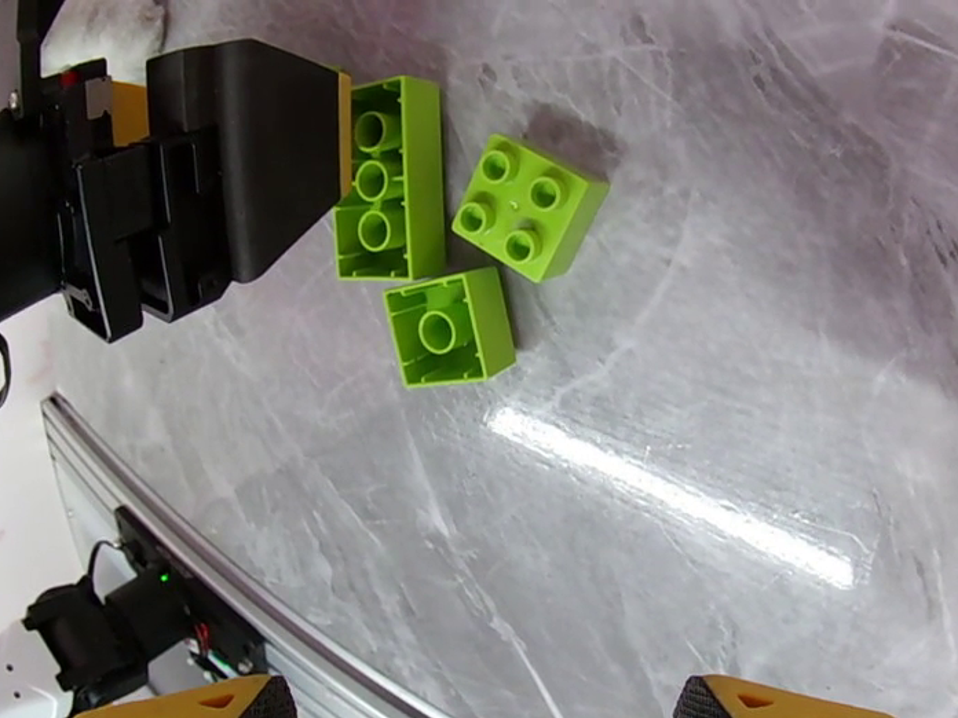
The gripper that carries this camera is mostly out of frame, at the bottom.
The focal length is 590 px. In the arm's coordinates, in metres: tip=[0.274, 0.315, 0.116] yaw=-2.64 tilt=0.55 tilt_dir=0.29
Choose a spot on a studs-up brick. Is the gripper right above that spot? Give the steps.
Studs-up brick: pixel (527, 211)
Going straight down, the gripper lands at: (663, 473)
Gap right in the picture ~ -0.038 m
Gap up in the picture ~ 0.077 m
Picture right, in the arm's axes = (cos(yaw), sin(yaw)) = (cos(-2.64), sin(-2.64)) = (-0.877, -0.481)
Picture up, in the arm's axes = (-sin(yaw), cos(yaw)) = (0.481, -0.877)
Move = gap right * picture right + gap up * picture up = -0.038 * (-0.877, -0.481) + 0.077 * (0.481, -0.877) = (0.070, -0.049) m
New position = tip + move = (0.274, 0.315) + (0.070, -0.049) = (0.344, 0.266) m
Length of the move = sqrt(0.070**2 + (-0.049)**2) = 0.085 m
Lined up (within 0.02 m)? 0.085 >= 0.02, so no
